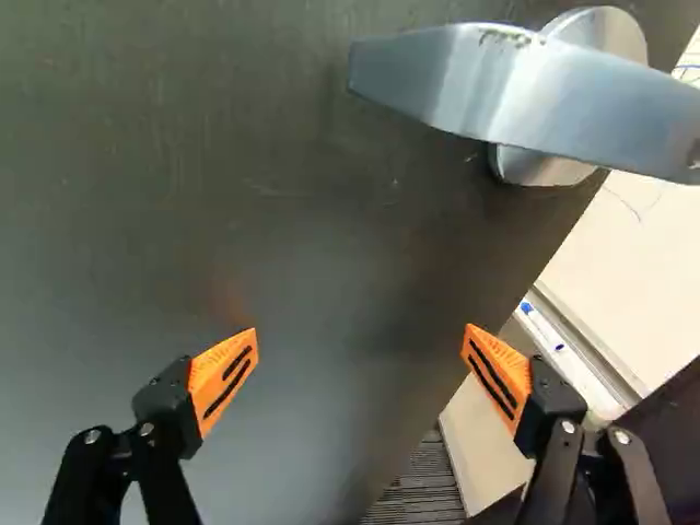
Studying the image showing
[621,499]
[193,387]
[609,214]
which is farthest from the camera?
[609,214]

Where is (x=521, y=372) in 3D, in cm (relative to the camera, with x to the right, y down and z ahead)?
(8.1, 4.9, 12.8)

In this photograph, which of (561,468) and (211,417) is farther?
(211,417)

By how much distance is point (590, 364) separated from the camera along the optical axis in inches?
18.05

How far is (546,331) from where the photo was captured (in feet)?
1.720

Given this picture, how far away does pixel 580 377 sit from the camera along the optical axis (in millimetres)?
438

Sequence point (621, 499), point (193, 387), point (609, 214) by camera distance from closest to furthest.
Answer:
1. point (621, 499)
2. point (193, 387)
3. point (609, 214)

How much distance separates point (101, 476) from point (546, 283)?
717 mm

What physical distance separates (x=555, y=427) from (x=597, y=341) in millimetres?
514

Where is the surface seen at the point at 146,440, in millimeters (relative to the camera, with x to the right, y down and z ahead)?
(-80, 63, 96)

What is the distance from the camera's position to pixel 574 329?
50.3 cm

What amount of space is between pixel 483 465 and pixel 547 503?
96.0cm

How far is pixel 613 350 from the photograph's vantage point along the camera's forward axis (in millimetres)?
448

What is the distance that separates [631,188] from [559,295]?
229 mm

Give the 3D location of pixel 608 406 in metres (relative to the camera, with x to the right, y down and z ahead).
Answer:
(0.402, 0.214, 0.406)

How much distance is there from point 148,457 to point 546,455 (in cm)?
14.2

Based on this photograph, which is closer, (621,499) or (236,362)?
(621,499)

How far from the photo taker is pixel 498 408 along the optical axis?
5.39 inches

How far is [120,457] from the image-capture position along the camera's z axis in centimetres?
9.5

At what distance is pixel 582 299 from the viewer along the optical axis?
50.4 cm

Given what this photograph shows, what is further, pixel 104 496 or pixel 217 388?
pixel 217 388

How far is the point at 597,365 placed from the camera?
0.454 meters

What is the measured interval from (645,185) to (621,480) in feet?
1.779
